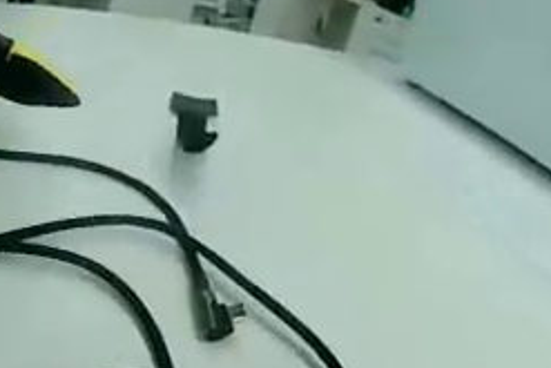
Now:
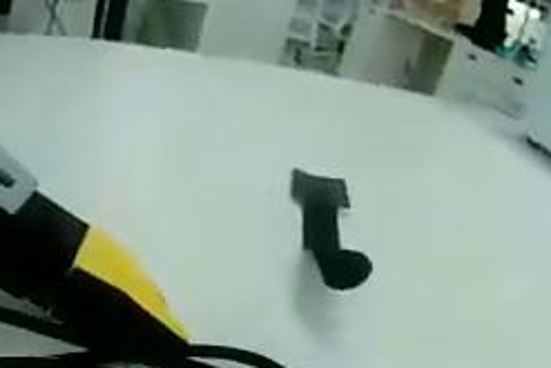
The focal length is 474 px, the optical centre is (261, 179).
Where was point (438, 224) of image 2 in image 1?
[298, 134]
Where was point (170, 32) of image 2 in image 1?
[81, 0]
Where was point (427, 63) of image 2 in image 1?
[336, 27]
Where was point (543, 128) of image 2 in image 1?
[422, 71]
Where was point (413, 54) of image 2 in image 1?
[323, 19]
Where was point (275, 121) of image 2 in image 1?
[165, 62]
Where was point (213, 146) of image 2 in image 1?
[111, 78]
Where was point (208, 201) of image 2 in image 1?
[105, 114]
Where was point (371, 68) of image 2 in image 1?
[280, 32]
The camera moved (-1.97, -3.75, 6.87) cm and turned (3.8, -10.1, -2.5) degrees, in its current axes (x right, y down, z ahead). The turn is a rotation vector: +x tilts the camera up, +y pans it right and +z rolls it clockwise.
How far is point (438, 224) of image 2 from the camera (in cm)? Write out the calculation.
In image 1: (298, 134)
Lens distortion: too large to triangulate
Estimated depth: about 29.3 cm
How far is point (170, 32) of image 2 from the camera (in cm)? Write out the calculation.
In image 1: (81, 0)
Lens distortion: too large to triangulate
Estimated depth: about 193.9 cm
